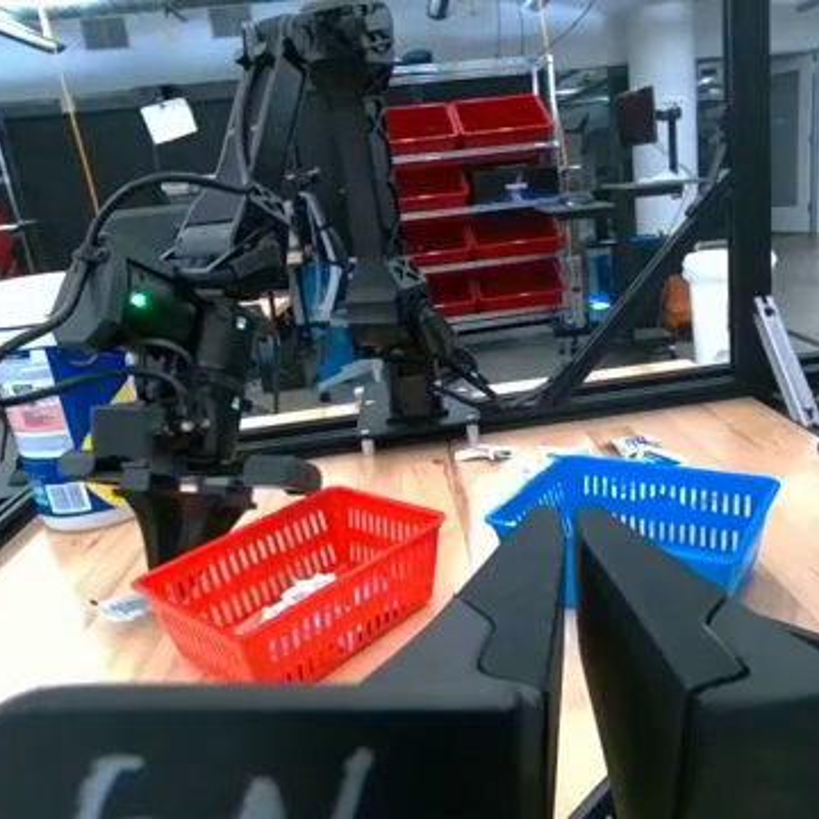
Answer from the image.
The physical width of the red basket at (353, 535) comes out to 15.9 centimeters.
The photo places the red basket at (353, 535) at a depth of 50.7 centimeters.
